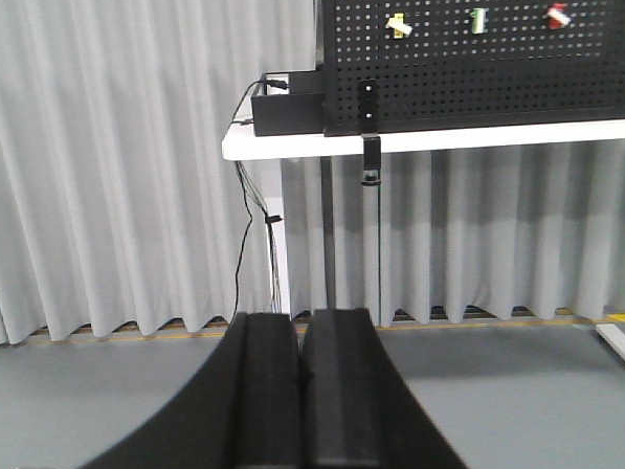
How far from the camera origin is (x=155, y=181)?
1.679m

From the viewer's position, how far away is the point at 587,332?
1.813m

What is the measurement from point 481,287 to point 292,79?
1.221 m

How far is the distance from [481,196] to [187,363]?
1.111 m

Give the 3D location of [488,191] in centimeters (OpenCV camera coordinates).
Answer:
(57.0, -14.2, 169.2)

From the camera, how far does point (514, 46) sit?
85.3 centimetres

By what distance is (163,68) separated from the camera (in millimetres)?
1520

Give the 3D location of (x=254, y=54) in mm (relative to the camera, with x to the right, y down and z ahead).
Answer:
(-171, -534, 1515)

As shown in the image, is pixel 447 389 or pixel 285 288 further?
pixel 447 389

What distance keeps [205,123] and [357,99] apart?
0.831 meters

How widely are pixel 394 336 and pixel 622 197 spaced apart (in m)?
0.872

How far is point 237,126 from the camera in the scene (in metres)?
1.024

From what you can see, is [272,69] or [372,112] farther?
[272,69]

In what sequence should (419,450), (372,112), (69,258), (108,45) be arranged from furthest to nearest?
(69,258), (108,45), (372,112), (419,450)

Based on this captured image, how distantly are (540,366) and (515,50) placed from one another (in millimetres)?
1128

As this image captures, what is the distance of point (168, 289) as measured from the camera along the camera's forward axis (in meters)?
1.850

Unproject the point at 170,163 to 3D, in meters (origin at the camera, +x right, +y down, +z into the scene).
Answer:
(-0.451, -0.224, 1.619)

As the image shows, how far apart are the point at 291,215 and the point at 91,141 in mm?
684

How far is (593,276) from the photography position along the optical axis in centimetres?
178.7

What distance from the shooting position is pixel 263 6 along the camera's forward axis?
1.464 m

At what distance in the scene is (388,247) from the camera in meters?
1.725

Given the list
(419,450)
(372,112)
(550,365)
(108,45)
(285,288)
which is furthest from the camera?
(550,365)

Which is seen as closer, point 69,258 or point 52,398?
point 52,398
